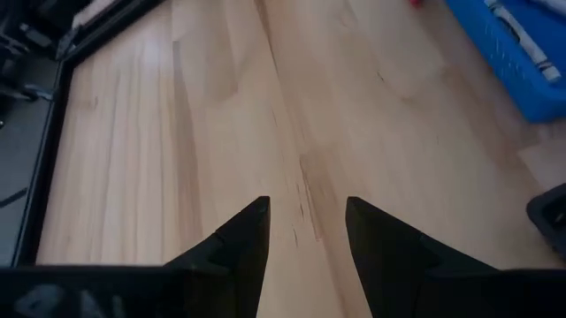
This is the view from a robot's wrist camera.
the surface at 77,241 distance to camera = 13.6 inches.
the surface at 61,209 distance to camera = 15.2 inches.
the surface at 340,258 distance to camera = 7.9 inches.
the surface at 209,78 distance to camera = 13.5 inches.
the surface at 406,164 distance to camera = 8.0 inches.
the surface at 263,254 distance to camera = 3.5 inches.
